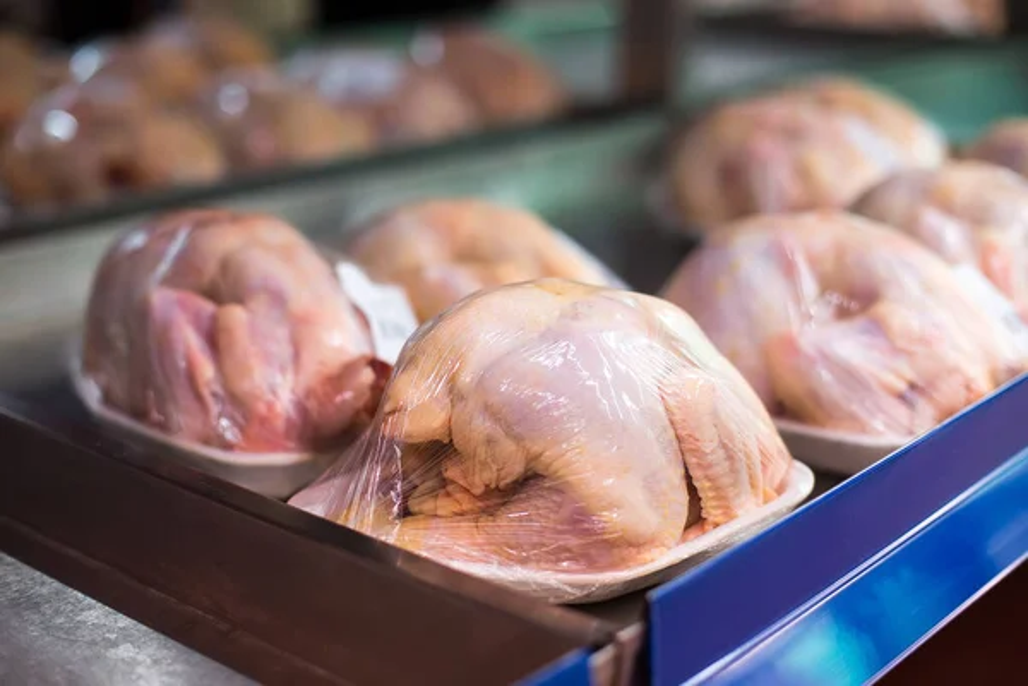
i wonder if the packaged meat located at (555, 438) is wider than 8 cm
Yes
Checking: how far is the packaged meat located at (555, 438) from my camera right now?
94.2 cm
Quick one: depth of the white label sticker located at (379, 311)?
112.4 cm
